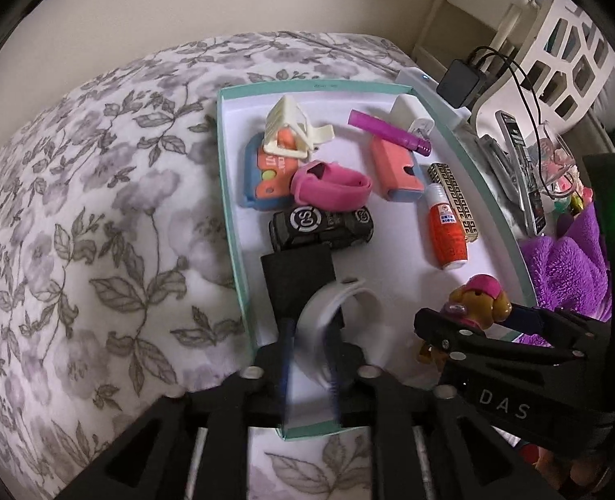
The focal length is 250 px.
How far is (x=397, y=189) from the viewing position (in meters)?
0.181

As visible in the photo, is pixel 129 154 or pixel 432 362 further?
pixel 129 154

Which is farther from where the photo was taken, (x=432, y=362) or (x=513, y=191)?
(x=513, y=191)

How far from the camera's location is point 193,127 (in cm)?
21.2

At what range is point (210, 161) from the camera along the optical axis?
0.198 metres

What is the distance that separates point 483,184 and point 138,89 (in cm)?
43.6

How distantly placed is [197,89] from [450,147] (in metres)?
0.297

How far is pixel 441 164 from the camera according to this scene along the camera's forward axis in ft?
0.670

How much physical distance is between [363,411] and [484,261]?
7.59 inches

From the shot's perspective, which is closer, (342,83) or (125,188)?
(125,188)

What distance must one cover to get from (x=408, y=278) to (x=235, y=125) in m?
0.206

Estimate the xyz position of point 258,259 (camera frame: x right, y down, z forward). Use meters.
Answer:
(-0.033, 0.006, 0.167)

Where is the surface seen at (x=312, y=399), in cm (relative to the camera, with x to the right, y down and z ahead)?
(0.3, 9.3, 13.7)

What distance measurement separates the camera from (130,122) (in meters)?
0.210

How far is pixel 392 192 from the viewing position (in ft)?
0.606

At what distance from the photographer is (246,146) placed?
20.4 centimetres

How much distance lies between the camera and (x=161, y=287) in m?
0.155

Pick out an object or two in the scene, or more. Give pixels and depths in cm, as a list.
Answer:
- teal-rimmed tray [229, 209]: 15.5 cm
- floral bedspread [103, 233]: 16.2 cm
